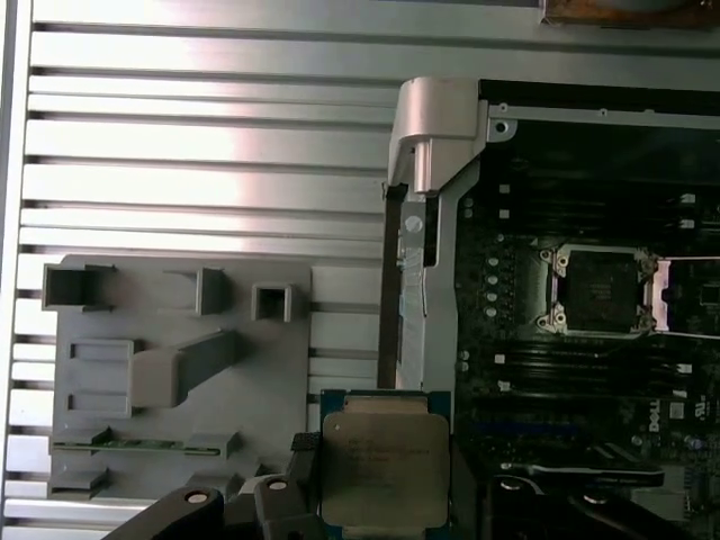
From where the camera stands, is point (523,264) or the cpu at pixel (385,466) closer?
the cpu at pixel (385,466)
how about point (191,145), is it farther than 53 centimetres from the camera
no
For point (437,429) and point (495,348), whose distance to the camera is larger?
point (495,348)
